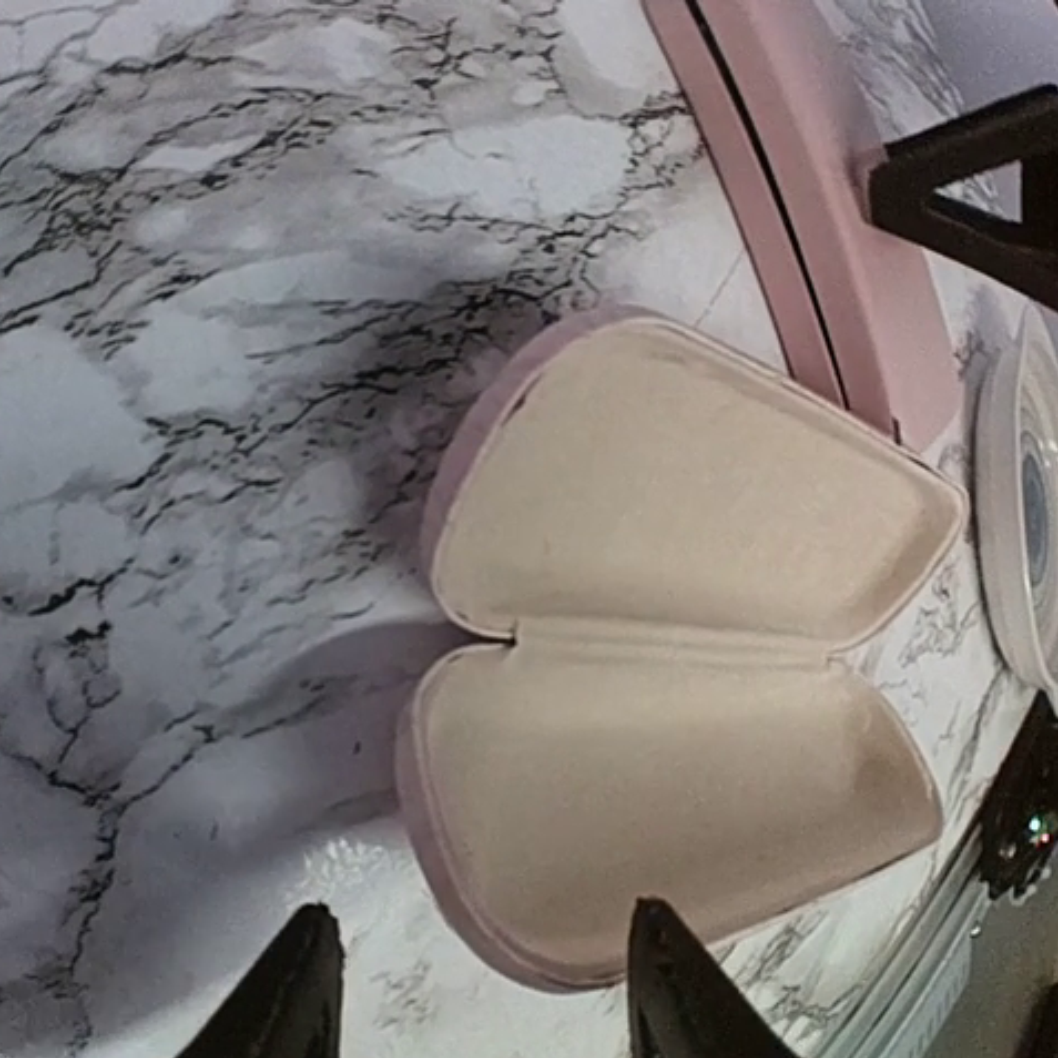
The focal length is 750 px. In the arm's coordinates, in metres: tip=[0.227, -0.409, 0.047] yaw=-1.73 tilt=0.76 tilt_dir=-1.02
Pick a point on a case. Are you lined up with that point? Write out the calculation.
Case: at (664, 533)
Spot straight below the gripper: (484, 936)
Gap right in the image ≈ 0.060 m
Gap up in the image ≈ 0.057 m
Image right, in the arm's axes = (cos(yaw), sin(yaw)) = (cos(-1.73), sin(-1.73)) = (-0.159, -0.987)
Image up, in the arm's axes = (-sin(yaw), cos(yaw)) = (0.987, -0.159)
Move = gap right × image right + gap up × image up = 0.060 × (-0.159, -0.987) + 0.057 × (0.987, -0.159) = (0.047, -0.068) m
Goal = tip + move = (0.227, -0.409) + (0.047, -0.068) = (0.274, -0.477) m
Length of the move = √(0.047² + (-0.068)²) = 0.083 m
Lined up (within 0.02 m)? 0.083 ≥ 0.02, so no
